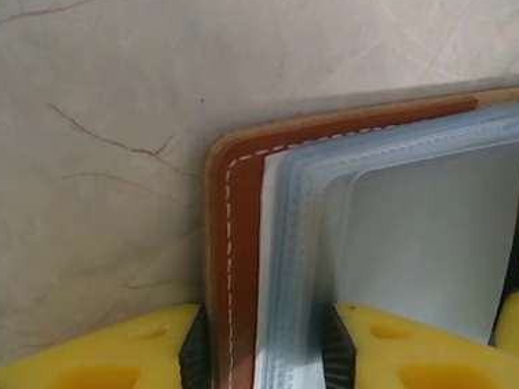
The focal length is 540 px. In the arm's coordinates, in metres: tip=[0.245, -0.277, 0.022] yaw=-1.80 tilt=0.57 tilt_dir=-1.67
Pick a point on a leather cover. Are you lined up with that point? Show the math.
Leather cover: pixel (236, 160)
Spot straight below the gripper: (267, 331)
Gap right in the picture ≈ -0.005 m
Gap up in the picture ≈ 0.033 m
Picture right, in the arm's axes = (cos(yaw), sin(yaw)) = (cos(-1.80), sin(-1.80)) = (-0.227, -0.974)
Picture up, in the arm's axes = (-sin(yaw), cos(yaw)) = (0.974, -0.227)
Move = gap right × picture right + gap up × picture up = -0.005 × (-0.227, -0.974) + 0.033 × (0.974, -0.227) = (0.033, -0.003) m
Target = tip + move = (0.245, -0.277) + (0.033, -0.003) = (0.278, -0.280) m
Length of the move = √(0.033² + (-0.003)²) = 0.033 m
Lined up (within 0.02 m)? 0.033 ≥ 0.02, so no
